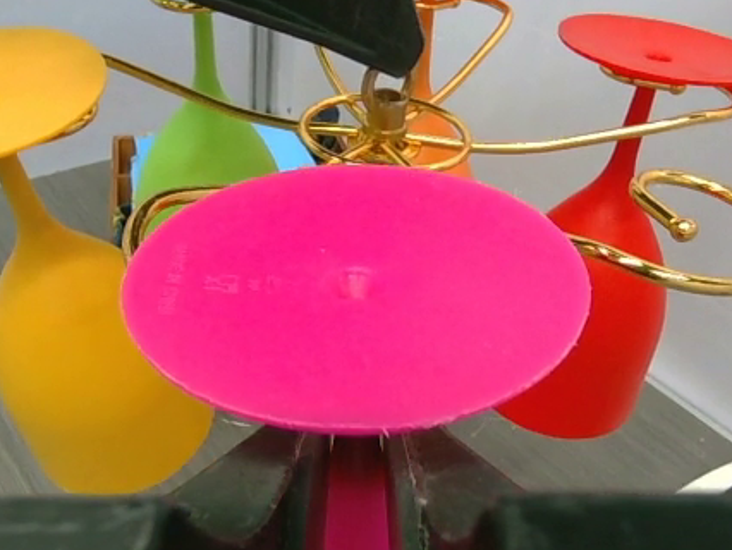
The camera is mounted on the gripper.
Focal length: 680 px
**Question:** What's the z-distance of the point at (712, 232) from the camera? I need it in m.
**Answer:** approx. 0.551 metres

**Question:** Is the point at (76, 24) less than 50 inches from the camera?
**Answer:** yes

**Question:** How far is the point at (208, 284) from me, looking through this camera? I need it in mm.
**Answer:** approx. 108 millimetres

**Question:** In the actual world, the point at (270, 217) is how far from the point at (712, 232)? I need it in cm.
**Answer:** approx. 52.4 centimetres

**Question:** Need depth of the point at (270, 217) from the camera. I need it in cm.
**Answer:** approx. 12.3 centimetres

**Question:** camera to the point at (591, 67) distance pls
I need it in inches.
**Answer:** approx. 23.2 inches

